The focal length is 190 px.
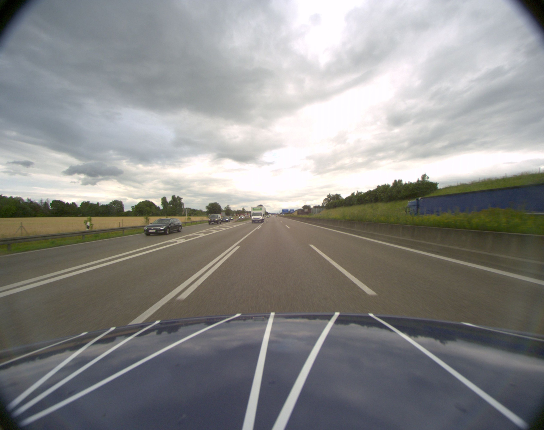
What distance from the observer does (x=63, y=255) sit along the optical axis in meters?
8.86

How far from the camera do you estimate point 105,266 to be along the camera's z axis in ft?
22.1

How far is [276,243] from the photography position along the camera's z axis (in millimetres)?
11254

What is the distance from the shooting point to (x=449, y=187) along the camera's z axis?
49903 millimetres

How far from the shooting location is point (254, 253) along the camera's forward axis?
27.3 feet

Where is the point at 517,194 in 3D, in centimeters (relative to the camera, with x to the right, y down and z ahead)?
(1963, -184, 1532)

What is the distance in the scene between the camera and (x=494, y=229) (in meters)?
5.84

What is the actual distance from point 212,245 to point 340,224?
1188 cm

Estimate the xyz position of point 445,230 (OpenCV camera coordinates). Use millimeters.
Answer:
(6485, 504, 7191)

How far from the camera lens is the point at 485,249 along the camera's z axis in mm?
5489

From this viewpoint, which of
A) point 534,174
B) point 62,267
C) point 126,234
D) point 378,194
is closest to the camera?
point 62,267

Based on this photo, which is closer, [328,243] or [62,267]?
[62,267]

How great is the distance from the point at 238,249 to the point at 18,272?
7.27 metres

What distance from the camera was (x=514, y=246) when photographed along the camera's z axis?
487 centimetres

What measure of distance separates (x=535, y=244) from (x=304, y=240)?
28.4ft

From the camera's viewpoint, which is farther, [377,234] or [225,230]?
[225,230]

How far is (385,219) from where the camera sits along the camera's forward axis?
11992 millimetres

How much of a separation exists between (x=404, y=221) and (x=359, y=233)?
4.15 m

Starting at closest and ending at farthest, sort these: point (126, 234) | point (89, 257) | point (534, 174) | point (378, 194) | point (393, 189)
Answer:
point (89, 257)
point (126, 234)
point (534, 174)
point (393, 189)
point (378, 194)

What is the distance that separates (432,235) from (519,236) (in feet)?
7.84

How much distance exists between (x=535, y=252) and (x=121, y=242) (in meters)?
18.9

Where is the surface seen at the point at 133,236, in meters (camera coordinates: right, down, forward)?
(-12.19, 1.72, 16.63)

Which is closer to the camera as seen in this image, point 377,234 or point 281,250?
point 281,250
